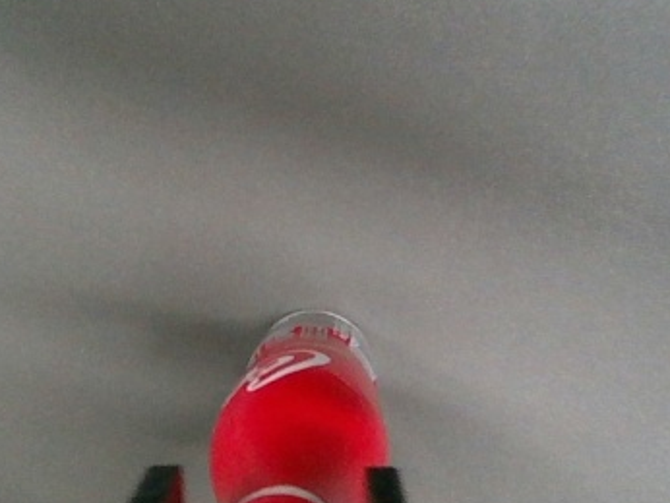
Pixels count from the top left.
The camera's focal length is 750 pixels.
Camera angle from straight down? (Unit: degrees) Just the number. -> 4
